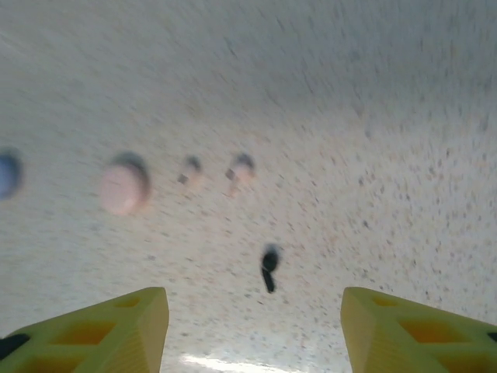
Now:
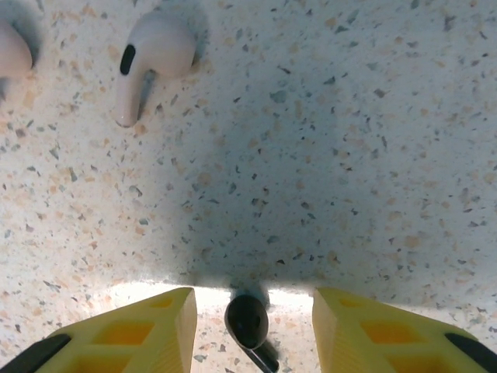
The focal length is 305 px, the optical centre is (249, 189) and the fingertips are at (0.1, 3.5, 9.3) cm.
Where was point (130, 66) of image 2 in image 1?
[232, 177]
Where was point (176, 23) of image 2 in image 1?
[245, 163]
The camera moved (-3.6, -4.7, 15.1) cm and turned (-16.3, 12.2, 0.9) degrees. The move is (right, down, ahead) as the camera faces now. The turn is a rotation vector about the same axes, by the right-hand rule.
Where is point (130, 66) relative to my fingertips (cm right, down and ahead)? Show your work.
Match in image 1: (232, 177)
Lens distortion: small
Corrected for the turn = (232, 177) rotated by (16.3, -12.2, -0.9) degrees = (161, 85)
Parallax in x = 161 - 130 = 31 px
Pixels from centre = 161 - 249 = -88 px
Depth = (focal length * move right - pixels from centre * move ahead) / parallax = (305 * (-3.6) - (-88) * 15.1) / 31 = (-1098 - (-1328.8)) / 31 = 230.8 / 31 = 7.4 cm
Right of the camera = (x - centre x) * depth / focal length = (130 - 249) * 7.4 / 305 = -2.9 cm
Down from the camera = (y - centre y) * depth / focal length = (66 - 189) * 7.4 / 305 = -3.0 cm
From the fingertips = (right, down, depth) - fingertips = (-2.9, -3.0, 7.4) - (0.1, 3.5, 9.3) = (-3.0, -6.5, -1.9) cm
Between the fingers? no
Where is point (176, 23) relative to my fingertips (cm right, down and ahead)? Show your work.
Match in image 1: (245, 163)
Lens distortion: small
Corrected for the turn = (245, 163) rotated by (16.3, -12.2, -0.9) degrees = (175, 69)
Parallax in y = 69 - 23 = 46 px
Pixels from centre = 69 - 189 = -120 px
Depth = (focal length * move down - pixels from centre * move ahead) / parallax = (305 * (-4.7) - (-120) * 15.1) / 46 = (-1433.5 - (-1812)) / 46 = 378.5 / 46 = 8.2 cm
Right of the camera = (x - centre x) * depth / focal length = (176 - 249) * 8.2 / 305 = -2.0 cm
Down from the camera = (y - centre y) * depth / focal length = (23 - 189) * 8.2 / 305 = -4.5 cm
From the fingertips = (right, down, depth) - fingertips = (-2.0, -4.5, 8.2) - (0.1, 3.5, 9.3) = (-2.1, -8.0, -1.1) cm
Between the fingers? no
